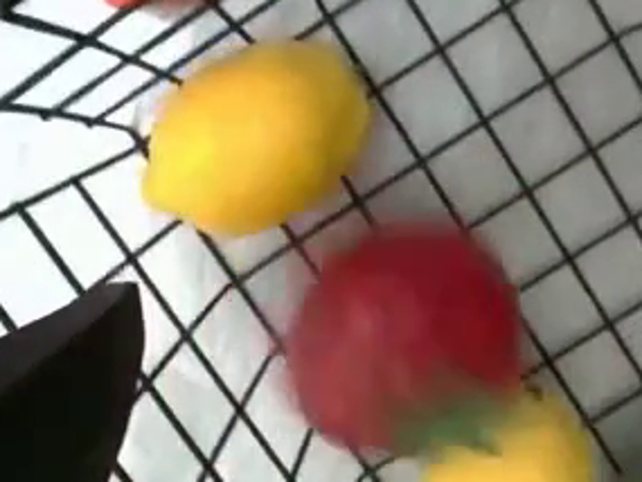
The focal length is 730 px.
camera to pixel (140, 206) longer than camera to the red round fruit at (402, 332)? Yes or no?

yes

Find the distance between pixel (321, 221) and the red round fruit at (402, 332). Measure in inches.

roughly 3.3 in

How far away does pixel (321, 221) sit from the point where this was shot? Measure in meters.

roughly 0.250 m

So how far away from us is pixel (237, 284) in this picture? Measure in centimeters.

roughly 25.5 cm

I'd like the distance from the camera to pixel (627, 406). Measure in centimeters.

roughly 26.4 cm

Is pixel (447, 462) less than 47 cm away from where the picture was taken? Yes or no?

yes

